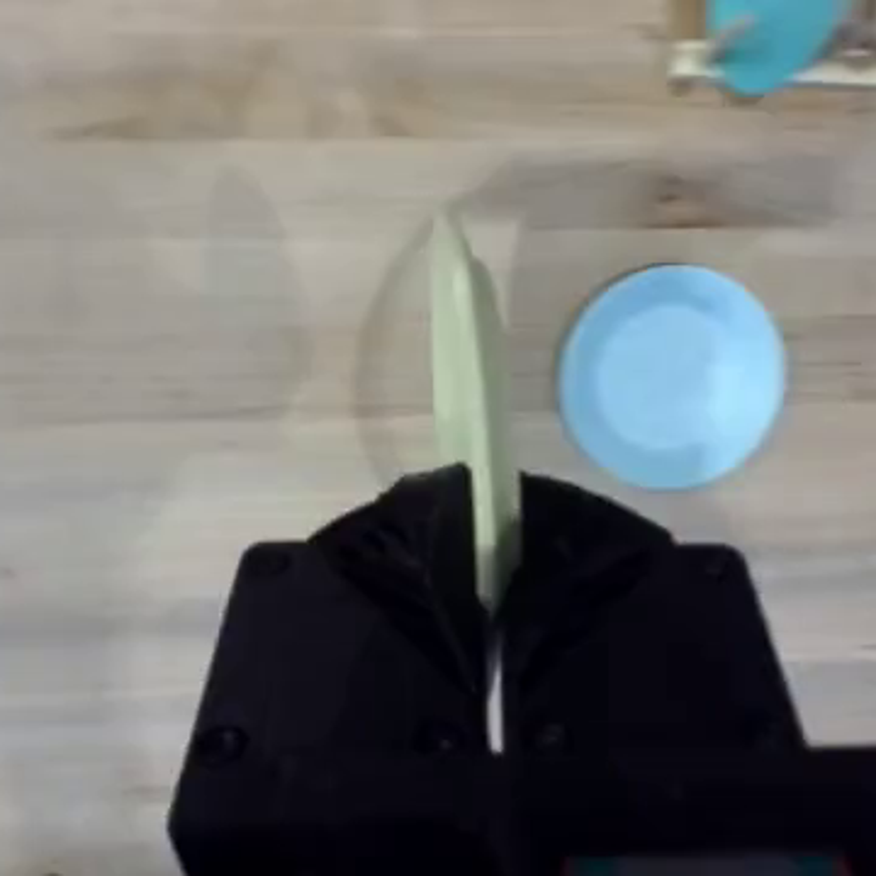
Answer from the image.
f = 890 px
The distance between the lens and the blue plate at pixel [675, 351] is 45 centimetres.
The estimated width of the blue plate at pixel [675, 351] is 11 centimetres.
